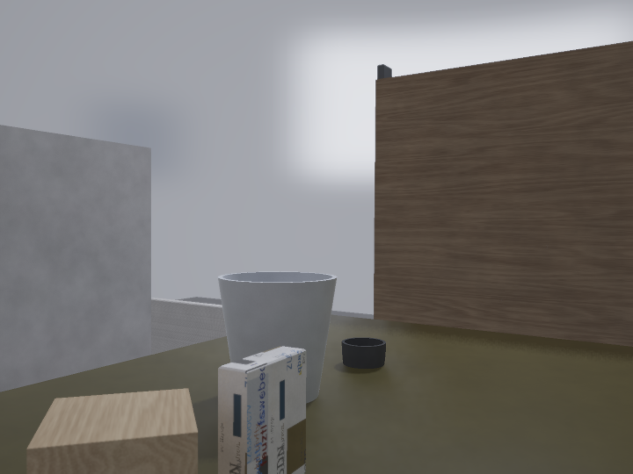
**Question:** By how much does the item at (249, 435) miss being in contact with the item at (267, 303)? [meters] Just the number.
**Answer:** 0.080

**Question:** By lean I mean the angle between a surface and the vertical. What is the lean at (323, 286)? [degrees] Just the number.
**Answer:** 9

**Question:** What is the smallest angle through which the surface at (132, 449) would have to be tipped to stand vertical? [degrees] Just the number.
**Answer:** 0

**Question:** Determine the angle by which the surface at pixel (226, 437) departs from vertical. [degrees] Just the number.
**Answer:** 0

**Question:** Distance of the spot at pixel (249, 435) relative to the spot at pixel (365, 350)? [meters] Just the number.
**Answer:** 0.244

